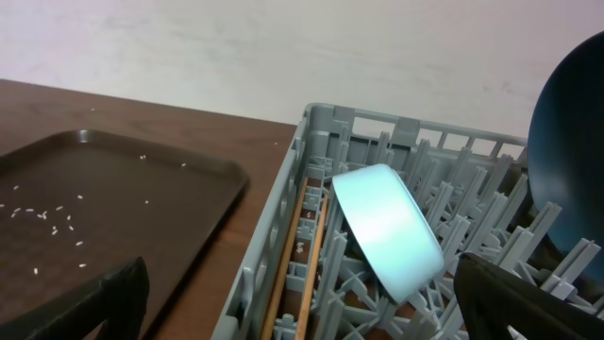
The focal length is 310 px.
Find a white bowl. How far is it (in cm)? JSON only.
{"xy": [394, 237], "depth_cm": 21.5}
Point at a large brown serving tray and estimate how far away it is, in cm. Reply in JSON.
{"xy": [85, 163], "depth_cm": 41.3}
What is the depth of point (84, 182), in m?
0.377
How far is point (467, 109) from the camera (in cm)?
57.0
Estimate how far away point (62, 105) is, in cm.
56.7
